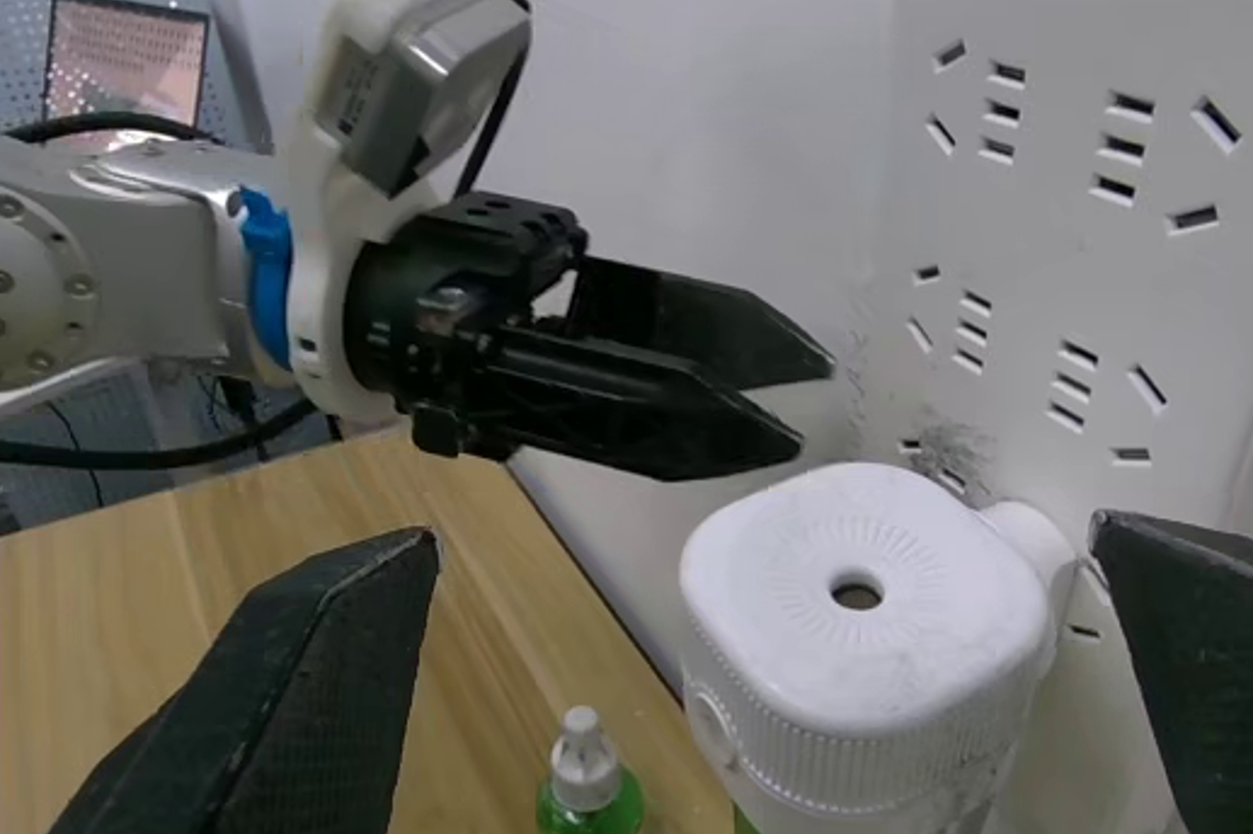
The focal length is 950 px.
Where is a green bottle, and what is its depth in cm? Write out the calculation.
Pixel: (590, 793)
Edges: (539, 792), (641, 792)
Size in the image = 641 − 539 = 102 px
Real size ≈ 4.0 cm
Depth = focal length × real size / size in the image = 950 × 4.0 / 102 = 37.3 cm
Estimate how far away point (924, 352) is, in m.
0.187
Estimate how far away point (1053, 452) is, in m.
0.163
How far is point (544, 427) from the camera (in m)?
0.217
